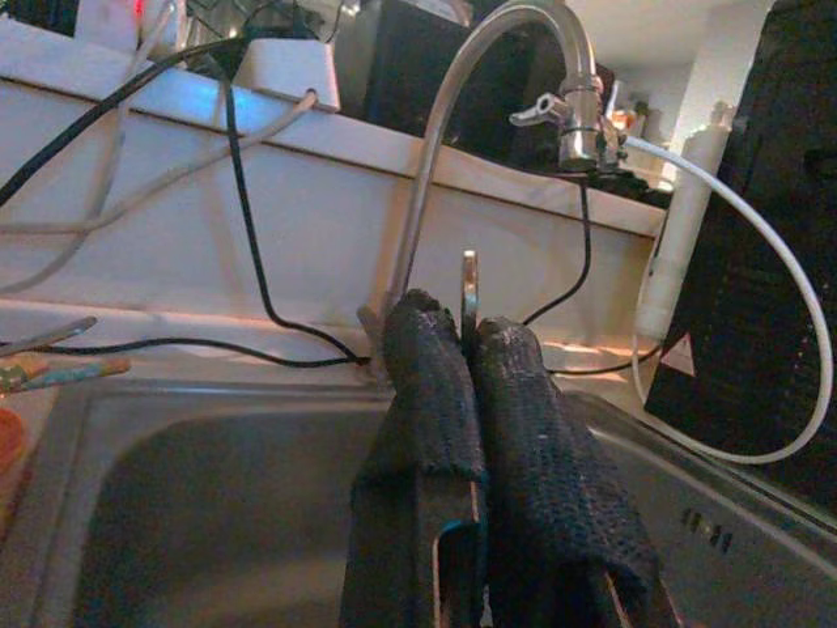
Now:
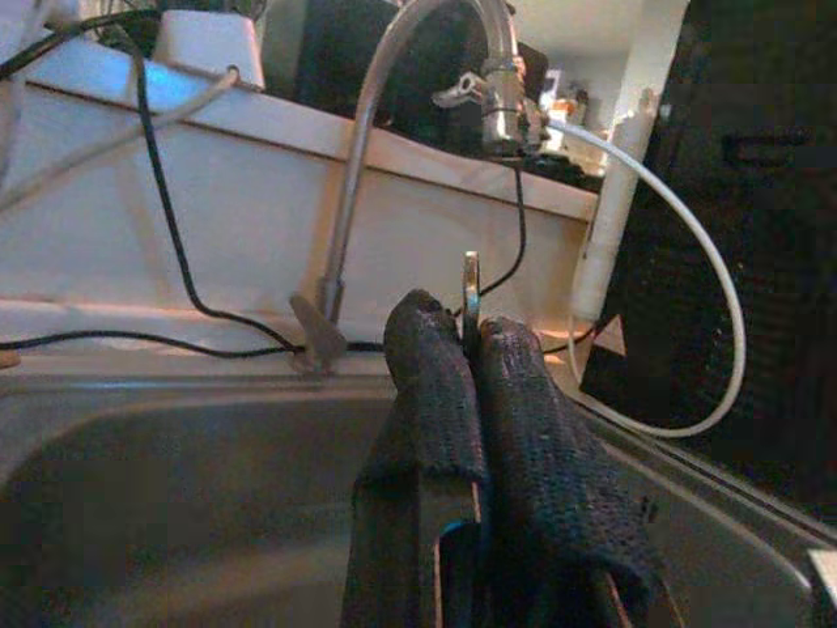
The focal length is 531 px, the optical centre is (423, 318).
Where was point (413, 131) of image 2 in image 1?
[480, 148]
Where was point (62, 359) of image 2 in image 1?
[148, 364]
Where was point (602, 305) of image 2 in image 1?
[669, 323]
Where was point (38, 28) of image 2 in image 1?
[142, 60]
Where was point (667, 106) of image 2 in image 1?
[743, 119]
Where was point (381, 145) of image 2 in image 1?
[448, 162]
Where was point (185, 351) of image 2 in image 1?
[256, 359]
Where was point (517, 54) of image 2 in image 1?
[595, 73]
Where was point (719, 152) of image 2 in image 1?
[802, 166]
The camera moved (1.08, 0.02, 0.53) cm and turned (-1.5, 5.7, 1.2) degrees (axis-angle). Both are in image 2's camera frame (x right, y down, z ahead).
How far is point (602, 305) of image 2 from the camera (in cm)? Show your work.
Match in image 1: (669, 323)
Lens distortion: small
Without the rotation = (669, 323) rotated by (1.5, -5.7, -1.2) degrees = (607, 305)
Disparity in x = 607 - 602 = 5 px, too small to triangulate
Depth by eye ≈ 59.9 cm
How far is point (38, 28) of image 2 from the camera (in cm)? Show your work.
Match in image 1: (142, 60)
Lens distortion: small
Without the rotation = (142, 60) rotated by (1.5, -5.7, -1.2) degrees = (60, 33)
Disparity in x = 60 - 38 = 22 px
Pixels from centre = 60 - 423 = -363 px
Depth = (focal length * move right - pixels from centre * move ahead) / disparity = (531 * 1.08 - (-363) * 0.53) / 22 = (573.48 - (-192.39)) / 22 = 765.87 / 22 = 34.8 cm
